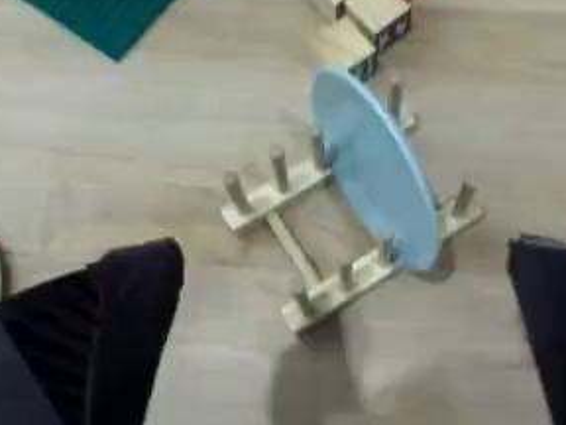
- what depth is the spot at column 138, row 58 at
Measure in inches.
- Approx. 18 in.
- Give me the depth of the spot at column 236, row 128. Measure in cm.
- Approx. 45 cm.
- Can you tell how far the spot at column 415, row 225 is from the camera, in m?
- Approx. 0.33 m.
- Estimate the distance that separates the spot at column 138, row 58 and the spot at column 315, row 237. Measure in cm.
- Approx. 17 cm.
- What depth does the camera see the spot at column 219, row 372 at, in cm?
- Approx. 40 cm.
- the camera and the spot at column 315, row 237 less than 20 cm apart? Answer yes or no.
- No.
